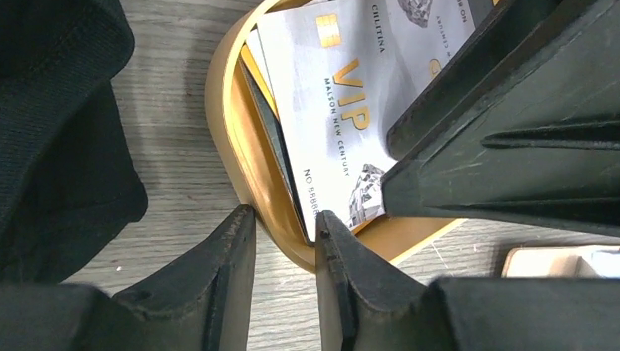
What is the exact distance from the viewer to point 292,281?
0.625ft

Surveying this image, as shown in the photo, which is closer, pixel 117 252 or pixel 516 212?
pixel 516 212

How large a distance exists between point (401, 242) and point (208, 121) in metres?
0.086

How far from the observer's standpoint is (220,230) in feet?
0.380

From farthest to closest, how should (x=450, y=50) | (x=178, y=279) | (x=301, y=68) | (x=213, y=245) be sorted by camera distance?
1. (x=450, y=50)
2. (x=301, y=68)
3. (x=213, y=245)
4. (x=178, y=279)

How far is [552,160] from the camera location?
11.6cm

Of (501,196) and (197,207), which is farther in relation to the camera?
(197,207)

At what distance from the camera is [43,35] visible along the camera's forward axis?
110 mm

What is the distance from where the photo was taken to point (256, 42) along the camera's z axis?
143mm

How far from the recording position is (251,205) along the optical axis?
0.141m

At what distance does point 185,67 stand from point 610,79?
0.131 metres

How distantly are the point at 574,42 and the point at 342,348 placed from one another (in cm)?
8.5

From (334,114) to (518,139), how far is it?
6.7cm

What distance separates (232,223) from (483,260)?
0.164 m

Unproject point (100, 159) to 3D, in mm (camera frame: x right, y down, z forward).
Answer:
(-65, -5, 130)

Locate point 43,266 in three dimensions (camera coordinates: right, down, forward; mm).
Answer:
(-80, 27, 126)

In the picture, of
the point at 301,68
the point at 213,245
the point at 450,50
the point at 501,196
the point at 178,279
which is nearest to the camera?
the point at 178,279

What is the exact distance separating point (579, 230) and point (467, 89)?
60 millimetres

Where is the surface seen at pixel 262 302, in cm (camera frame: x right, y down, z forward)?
(-2.1, 5.4, 18.6)

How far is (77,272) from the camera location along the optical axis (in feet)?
0.504

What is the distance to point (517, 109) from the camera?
0.111 metres

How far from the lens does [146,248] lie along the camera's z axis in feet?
0.533

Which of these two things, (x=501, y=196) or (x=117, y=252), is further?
(x=117, y=252)
